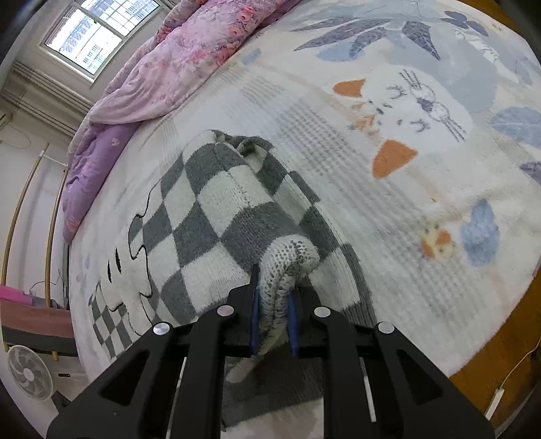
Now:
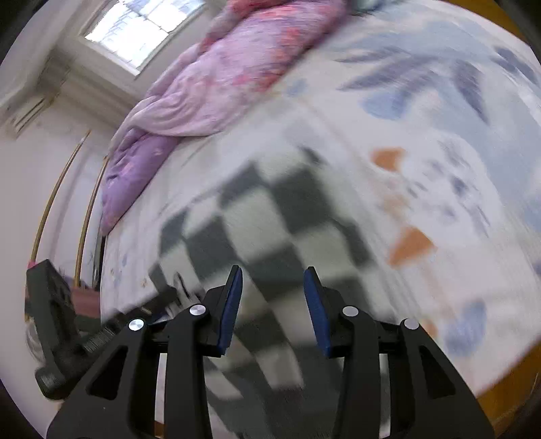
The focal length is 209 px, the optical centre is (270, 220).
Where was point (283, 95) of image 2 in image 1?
[239, 64]
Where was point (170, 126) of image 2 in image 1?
[127, 112]
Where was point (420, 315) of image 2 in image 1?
[425, 220]
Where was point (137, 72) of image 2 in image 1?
[93, 79]
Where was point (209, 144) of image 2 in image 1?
[165, 121]
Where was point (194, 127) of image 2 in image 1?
[150, 109]
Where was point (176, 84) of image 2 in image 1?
[133, 73]
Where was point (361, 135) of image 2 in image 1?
[320, 76]
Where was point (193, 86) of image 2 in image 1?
[150, 71]
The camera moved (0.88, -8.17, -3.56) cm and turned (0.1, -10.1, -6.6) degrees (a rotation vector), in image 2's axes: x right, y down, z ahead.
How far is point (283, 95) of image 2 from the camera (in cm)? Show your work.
Match in image 1: (239, 64)
Lens distortion: too large to triangulate
Depth by eye ≈ 43.8 cm
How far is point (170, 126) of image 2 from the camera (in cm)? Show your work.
Match in image 1: (127, 112)
Lens distortion: too large to triangulate
Depth by eye ≈ 64.9 cm
